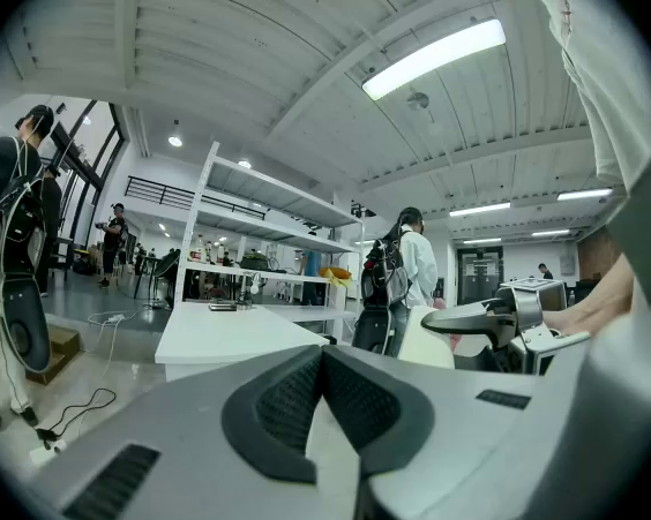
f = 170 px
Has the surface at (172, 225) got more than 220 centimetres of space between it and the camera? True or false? true
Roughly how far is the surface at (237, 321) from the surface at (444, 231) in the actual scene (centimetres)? 556.0 centimetres
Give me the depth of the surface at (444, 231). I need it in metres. 4.531 metres
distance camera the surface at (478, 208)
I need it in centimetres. 269.8 centimetres
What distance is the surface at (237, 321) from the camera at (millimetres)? 763 millimetres
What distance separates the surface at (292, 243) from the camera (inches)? 80.5 inches
